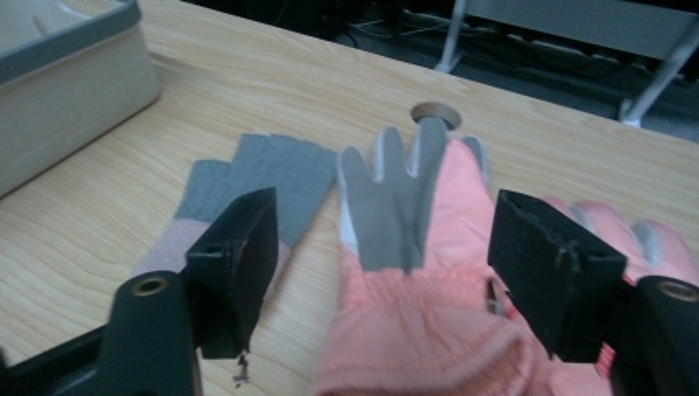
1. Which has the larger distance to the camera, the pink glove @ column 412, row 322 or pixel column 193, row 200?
Pixel column 193, row 200.
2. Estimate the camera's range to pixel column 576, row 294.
About 67 millimetres.
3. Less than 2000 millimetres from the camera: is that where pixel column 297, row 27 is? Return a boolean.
True
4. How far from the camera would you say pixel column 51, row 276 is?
About 221 millimetres.
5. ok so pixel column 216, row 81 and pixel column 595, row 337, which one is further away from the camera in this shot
Pixel column 216, row 81.
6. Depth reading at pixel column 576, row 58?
About 1724 millimetres.
